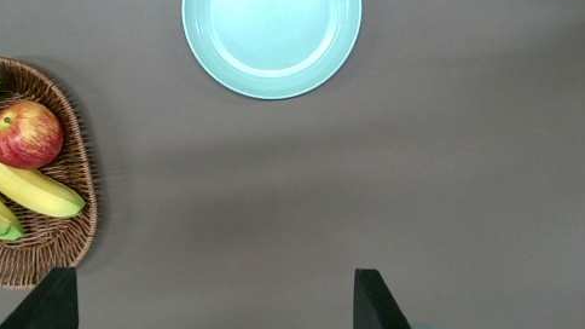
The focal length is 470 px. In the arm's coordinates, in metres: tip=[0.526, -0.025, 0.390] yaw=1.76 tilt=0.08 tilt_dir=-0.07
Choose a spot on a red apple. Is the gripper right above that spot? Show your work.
Red apple: pixel (23, 136)
Spot straight below the gripper: (245, 99)
Offset right in the picture ≈ -0.229 m
Offset up in the picture ≈ -0.021 m
Picture right, in the arm's axes = (cos(yaw), sin(yaw)) = (cos(1.76), sin(1.76)) = (-0.188, 0.982)
Picture up, in the arm's axes = (-sin(yaw), cos(yaw)) = (-0.982, -0.188)
Move = offset right × picture right + offset up × picture up = -0.229 × (-0.188, 0.982) + (-0.021) × (-0.982, -0.188) = (0.064, -0.221) m
Goal = tip + move = (0.526, -0.025) + (0.064, -0.221) = (0.590, -0.246) m
Length of the move = √(0.064² + (-0.221)²) = 0.230 m
Lined up (within 0.02 m)? 0.230 ≥ 0.02, so no
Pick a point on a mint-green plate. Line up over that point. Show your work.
Mint-green plate: pixel (271, 6)
Spot straight below the gripper: (245, 99)
Offset right in the picture ≈ 0.032 m
Offset up in the picture ≈ 0.106 m
Picture right, in the arm's axes = (cos(yaw), sin(yaw)) = (cos(1.76), sin(1.76)) = (-0.188, 0.982)
Picture up, in the arm's axes = (-sin(yaw), cos(yaw)) = (-0.982, -0.188)
Move = offset right × picture right + offset up × picture up = 0.032 × (-0.188, 0.982) + 0.106 × (-0.982, -0.188) = (-0.110, 0.011) m
Goal = tip + move = (0.526, -0.025) + (-0.110, 0.011) = (0.416, -0.014) m
Length of the move = √((-0.110)² + 0.011²) = 0.111 m
Lined up to begin with (within 0.02 m)? 0.111 ≥ 0.02, so no
